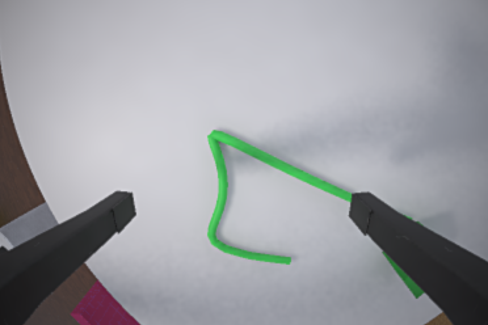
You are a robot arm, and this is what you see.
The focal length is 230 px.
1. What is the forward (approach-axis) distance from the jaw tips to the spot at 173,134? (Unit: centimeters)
5.7
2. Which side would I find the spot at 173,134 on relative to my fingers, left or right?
left
